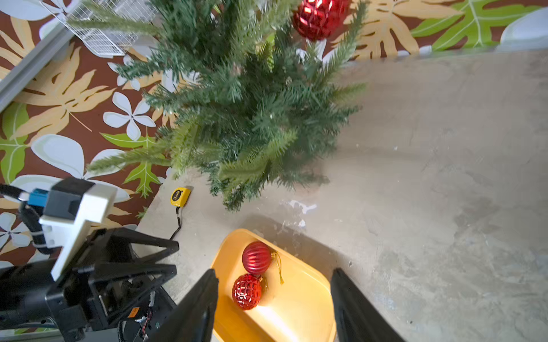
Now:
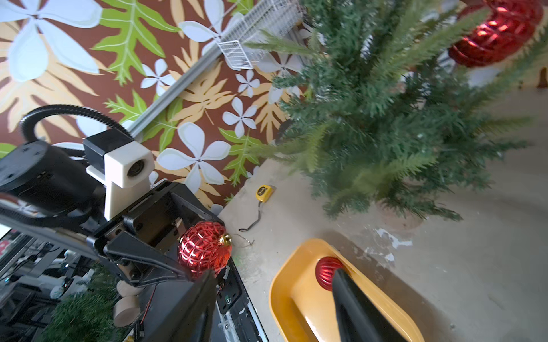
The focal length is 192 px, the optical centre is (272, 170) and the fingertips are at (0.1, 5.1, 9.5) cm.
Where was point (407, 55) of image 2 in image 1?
[254, 33]
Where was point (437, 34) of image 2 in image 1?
[271, 10]
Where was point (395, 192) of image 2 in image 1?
[286, 168]
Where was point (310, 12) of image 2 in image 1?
out of view
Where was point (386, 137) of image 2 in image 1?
[260, 118]
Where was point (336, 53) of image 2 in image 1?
[171, 33]
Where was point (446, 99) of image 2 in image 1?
[299, 75]
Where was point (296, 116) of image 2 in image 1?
[167, 109]
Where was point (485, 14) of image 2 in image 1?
out of view
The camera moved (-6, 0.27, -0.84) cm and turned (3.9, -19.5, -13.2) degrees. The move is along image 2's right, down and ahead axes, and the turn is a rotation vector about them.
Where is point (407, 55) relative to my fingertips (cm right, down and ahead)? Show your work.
Same point in image 1: (254, 33)
Lens distortion: small
Without the rotation = (254, 33) rotated by (-3.9, 19.5, 13.2) degrees = (350, 52)
Disparity in x = 350 - 407 = -57 px
Pixels from centre = 350 - 272 = 78 px
Depth = (focal length * move right - pixels from centre * move ahead) / disparity = (192 * (-6) - 78 * (-0.84)) / (-57) = (-1152 - (-65.52)) / (-57) = -1086.48 / (-57) = 19.1 cm
Right of the camera ~ 13.3 cm
Down from the camera ~ -10.7 cm
Offset = (right, down, depth) - fingertips = (13.3, -10.7, 19.1) - (0.1, 5.1, 9.5) = (13.2, -15.8, 9.6) cm
If I closed now, would that point be between the fingertips? no
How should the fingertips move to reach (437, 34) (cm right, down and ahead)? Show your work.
Same point in image 1: (271, 10)
Lens distortion: small
Without the rotation = (271, 10) rotated by (-3.9, 19.5, 13.2) degrees = (374, 30)
Disparity in x = 374 - 437 = -63 px
Pixels from centre = 374 - 272 = 102 px
Depth = (focal length * move right - pixels from centre * move ahead) / disparity = (192 * (-6) - 102 * (-0.84)) / (-63) = (-1152 - (-85.68)) / (-63) = -1066.32 / (-63) = 16.9 cm
Right of the camera ~ 14.5 cm
Down from the camera ~ -11.2 cm
Offset = (right, down, depth) - fingertips = (14.5, -11.2, 16.9) - (0.1, 5.1, 9.5) = (14.4, -16.3, 7.4) cm
If I closed now, would that point be between the fingertips? no
